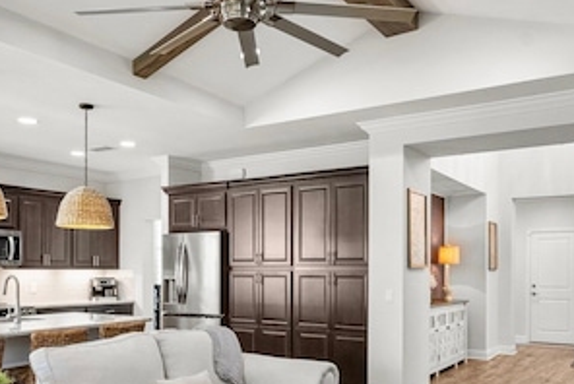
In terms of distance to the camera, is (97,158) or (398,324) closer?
(398,324)

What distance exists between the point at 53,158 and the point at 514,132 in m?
5.22

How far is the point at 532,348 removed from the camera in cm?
933

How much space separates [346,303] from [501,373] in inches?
109

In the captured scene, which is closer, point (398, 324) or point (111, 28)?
point (111, 28)

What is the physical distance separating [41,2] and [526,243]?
8.52m

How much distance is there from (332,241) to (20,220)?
3757 mm

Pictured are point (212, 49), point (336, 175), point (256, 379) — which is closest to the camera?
point (256, 379)

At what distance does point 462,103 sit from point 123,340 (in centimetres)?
310

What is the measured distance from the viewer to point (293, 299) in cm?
599

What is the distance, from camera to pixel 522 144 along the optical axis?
5.19m

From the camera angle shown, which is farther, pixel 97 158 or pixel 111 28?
pixel 97 158

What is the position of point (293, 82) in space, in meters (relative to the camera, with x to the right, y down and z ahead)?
(0.06, -0.93, 5.46)

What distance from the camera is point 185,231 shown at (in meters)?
6.85

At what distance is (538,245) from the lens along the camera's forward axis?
9986 millimetres

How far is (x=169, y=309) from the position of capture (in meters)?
6.69

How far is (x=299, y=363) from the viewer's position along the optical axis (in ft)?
12.1

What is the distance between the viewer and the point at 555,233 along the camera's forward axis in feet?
32.4

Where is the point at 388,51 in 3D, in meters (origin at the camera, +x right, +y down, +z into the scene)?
(0.79, -1.07, 4.89)

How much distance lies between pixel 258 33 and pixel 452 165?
3.69 meters

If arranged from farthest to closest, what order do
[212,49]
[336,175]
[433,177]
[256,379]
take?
[433,177] > [336,175] > [212,49] > [256,379]

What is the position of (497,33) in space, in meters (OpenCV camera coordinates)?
(1.45, -1.07, 4.37)

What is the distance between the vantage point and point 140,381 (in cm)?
322
